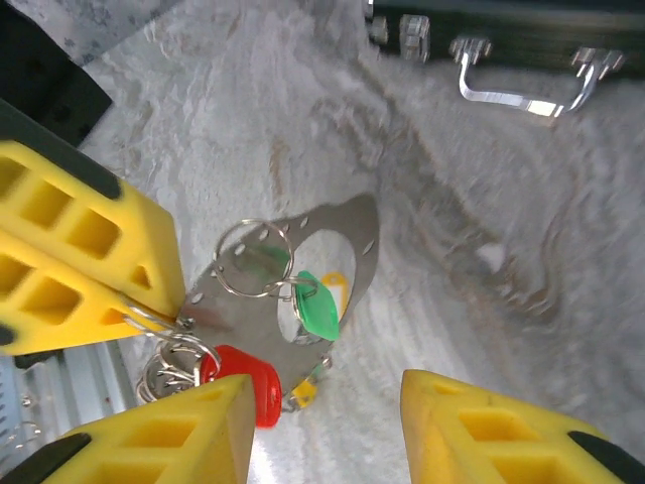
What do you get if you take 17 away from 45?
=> 28
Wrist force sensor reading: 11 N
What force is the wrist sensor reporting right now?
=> The wrist force sensor is reporting 11 N.
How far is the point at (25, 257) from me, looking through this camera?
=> About 94 mm
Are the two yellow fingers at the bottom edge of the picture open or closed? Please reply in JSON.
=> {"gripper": "open"}
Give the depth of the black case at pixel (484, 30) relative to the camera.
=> About 317 mm
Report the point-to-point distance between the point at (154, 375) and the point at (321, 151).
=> About 282 mm
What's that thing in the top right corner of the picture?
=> It's a black case with a shiny metal handle.
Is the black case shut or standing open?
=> It looks shut
